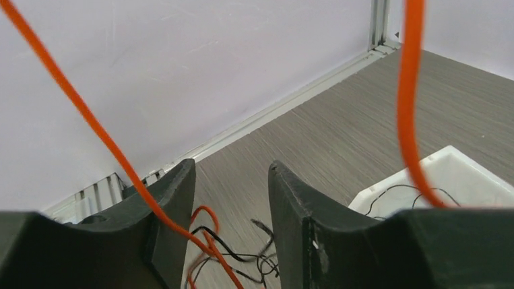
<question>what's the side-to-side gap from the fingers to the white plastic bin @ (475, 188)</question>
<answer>About 29.7 cm to the right.</answer>
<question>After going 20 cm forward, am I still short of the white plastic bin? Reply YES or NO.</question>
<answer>NO</answer>
